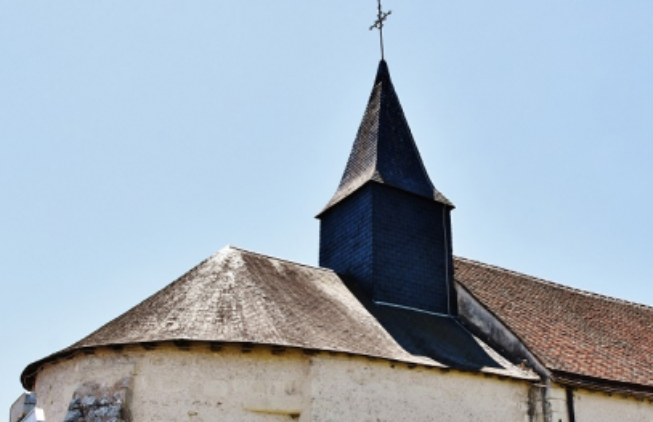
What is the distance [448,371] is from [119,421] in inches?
216

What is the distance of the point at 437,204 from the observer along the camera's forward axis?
1921cm

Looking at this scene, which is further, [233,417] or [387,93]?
[387,93]

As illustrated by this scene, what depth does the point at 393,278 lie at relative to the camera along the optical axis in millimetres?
17816

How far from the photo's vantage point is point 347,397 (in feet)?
45.3

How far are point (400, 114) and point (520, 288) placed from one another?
4998mm

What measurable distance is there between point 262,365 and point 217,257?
3560 mm

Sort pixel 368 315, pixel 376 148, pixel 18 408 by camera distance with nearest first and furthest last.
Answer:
pixel 18 408, pixel 368 315, pixel 376 148

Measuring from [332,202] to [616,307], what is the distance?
27.7 ft

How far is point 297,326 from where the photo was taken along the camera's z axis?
47.2ft

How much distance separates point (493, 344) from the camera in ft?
56.6

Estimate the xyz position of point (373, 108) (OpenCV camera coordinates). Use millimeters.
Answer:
(1106, -2402, 20842)

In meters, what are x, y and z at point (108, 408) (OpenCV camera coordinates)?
(-3.22, 2.92, 13.08)

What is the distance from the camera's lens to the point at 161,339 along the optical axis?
13.3 meters

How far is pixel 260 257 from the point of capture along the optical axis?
17.3 meters

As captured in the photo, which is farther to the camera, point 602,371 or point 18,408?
point 602,371

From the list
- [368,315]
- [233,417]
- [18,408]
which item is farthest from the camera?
[368,315]

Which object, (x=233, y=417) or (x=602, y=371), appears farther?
(x=602, y=371)

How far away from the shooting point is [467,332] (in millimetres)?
17766

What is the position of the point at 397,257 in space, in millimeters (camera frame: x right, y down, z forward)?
(1465, 966, 18123)

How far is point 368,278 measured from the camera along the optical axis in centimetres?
1766

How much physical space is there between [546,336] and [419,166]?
15.9ft

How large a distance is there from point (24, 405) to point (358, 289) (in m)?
12.2
